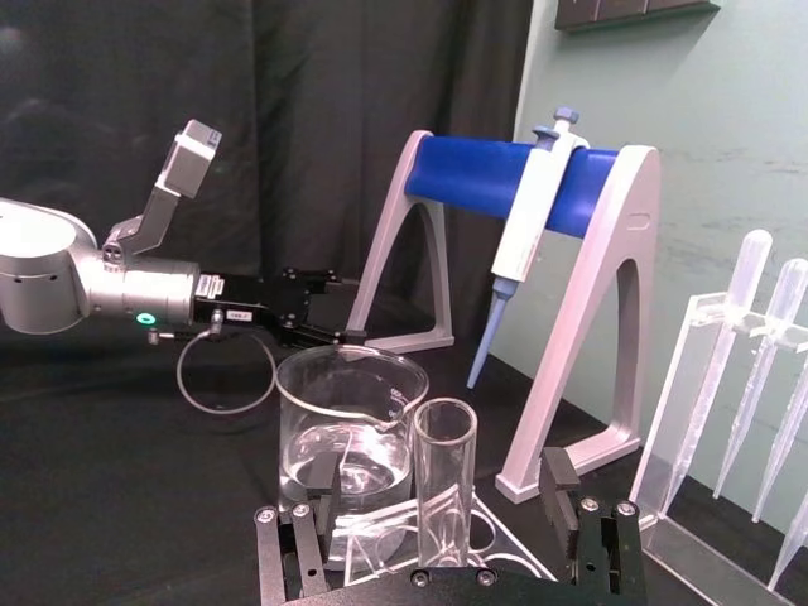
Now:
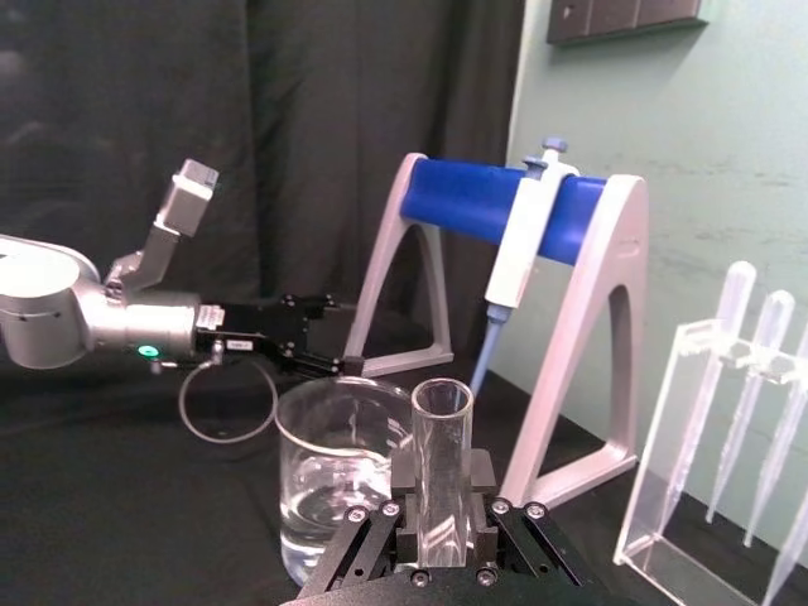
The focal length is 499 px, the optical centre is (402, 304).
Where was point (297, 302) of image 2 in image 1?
[298, 275]
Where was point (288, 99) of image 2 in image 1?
[292, 78]
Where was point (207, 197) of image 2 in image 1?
[209, 158]
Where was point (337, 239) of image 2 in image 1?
[339, 223]
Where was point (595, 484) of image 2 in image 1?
[597, 465]
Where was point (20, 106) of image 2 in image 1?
[20, 76]
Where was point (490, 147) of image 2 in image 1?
[496, 134]
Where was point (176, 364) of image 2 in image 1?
[174, 335]
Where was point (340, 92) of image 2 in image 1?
[345, 73]
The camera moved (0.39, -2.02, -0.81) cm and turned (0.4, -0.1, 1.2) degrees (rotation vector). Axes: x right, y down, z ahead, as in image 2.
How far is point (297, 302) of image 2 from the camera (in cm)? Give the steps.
Match in image 1: (298, 275)
Lens distortion: small
Without the rotation = (298, 275) rotated by (-0.4, 0.1, -1.2) degrees = (298, 281)
Disparity in y = 281 - 302 = -21 px
Pixels from centre = 281 - 304 = -23 px
Depth = (focal length × move down - pixels from centre × move ahead) / disparity = (499 × (-2.02) - (-23) × (-0.81)) / (-21) = (-1007.98 - 18.63) / (-21) = -1026.61 / (-21) = 48.9 cm
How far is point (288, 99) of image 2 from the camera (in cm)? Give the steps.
Match in image 1: (292, 78)
Lens distortion: small
Without the rotation = (292, 78) rotated by (-0.4, 0.1, -1.2) degrees = (289, 85)
Disparity in y = 85 - 99 = -14 px
Pixels from centre = 85 - 304 = -219 px
Depth = (focal length × move down - pixels from centre × move ahead) / disparity = (499 × (-2.02) - (-219) × (-0.81)) / (-14) = (-1007.98 - 177.39) / (-14) = -1185.37 / (-14) = 84.7 cm
